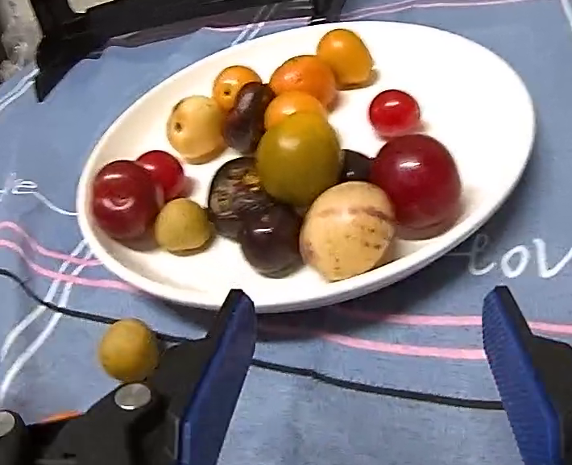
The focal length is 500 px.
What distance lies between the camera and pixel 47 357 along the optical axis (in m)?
0.230

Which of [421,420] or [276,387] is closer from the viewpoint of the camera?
[421,420]

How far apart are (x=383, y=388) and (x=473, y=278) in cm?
6.0

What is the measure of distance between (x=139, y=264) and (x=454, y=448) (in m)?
0.162

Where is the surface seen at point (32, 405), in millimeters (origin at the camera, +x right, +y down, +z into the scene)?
(-126, 86, 209)

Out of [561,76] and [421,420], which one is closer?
[421,420]

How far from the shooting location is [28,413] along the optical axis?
20.7 cm

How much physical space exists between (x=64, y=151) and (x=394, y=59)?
27.2 cm

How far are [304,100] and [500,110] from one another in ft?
0.352

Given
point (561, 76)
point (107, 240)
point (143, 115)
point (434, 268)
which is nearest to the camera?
point (434, 268)

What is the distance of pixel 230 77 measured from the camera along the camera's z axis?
11.93 inches

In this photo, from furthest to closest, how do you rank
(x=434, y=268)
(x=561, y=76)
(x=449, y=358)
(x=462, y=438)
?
(x=561, y=76), (x=434, y=268), (x=449, y=358), (x=462, y=438)

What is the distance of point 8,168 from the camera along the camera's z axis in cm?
39.3

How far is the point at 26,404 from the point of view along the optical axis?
8.27 inches

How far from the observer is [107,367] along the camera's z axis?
0.197 m

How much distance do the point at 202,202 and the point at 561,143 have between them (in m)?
0.199

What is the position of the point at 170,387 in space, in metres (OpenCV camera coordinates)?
(-0.022, 0.028, 0.086)

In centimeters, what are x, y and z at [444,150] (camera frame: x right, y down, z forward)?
(6.5, -3.4, 19.6)

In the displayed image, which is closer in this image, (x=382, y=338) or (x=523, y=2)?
(x=382, y=338)

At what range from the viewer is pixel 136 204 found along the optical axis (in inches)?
9.15

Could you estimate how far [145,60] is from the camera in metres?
0.466

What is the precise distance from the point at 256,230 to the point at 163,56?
32.8 cm

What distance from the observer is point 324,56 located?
0.312 metres
